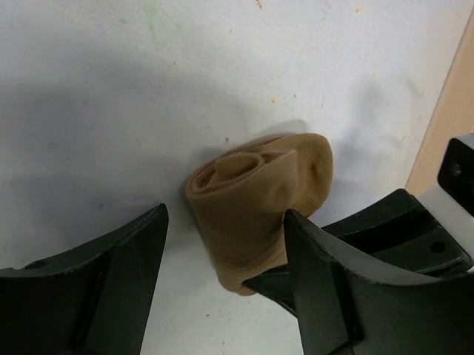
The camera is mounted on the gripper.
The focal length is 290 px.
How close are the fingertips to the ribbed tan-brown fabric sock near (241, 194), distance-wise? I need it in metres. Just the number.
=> 0.015
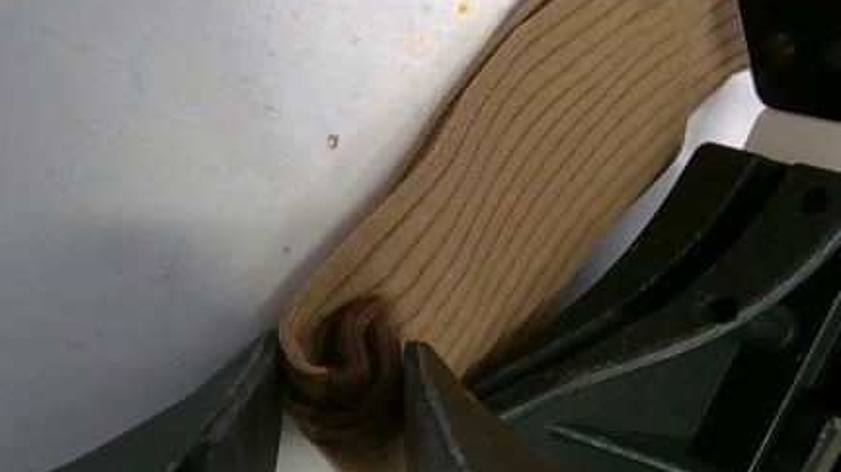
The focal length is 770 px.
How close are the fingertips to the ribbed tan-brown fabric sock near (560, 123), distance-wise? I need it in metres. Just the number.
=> 0.082
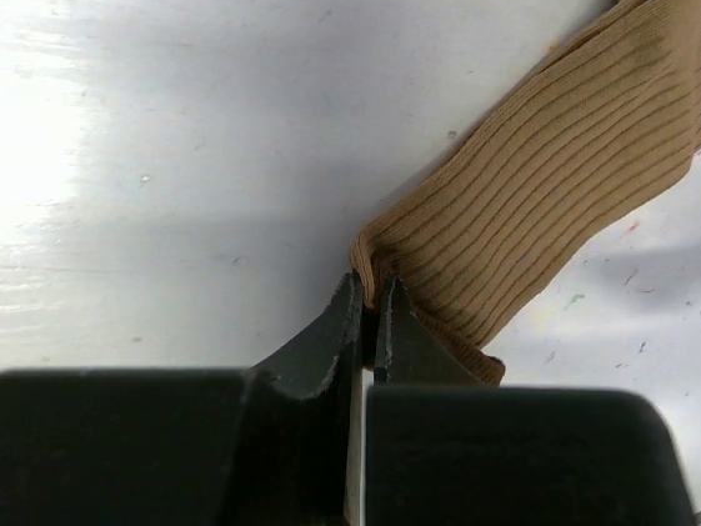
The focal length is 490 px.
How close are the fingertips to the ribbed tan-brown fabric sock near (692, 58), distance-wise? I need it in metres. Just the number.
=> 0.140
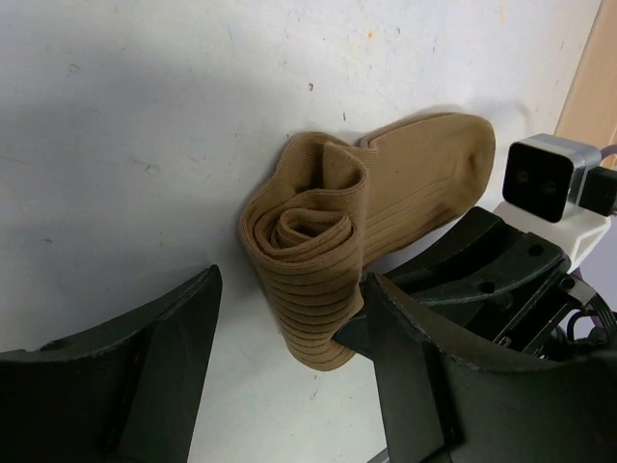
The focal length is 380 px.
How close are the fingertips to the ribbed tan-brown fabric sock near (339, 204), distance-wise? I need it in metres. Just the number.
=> 0.036
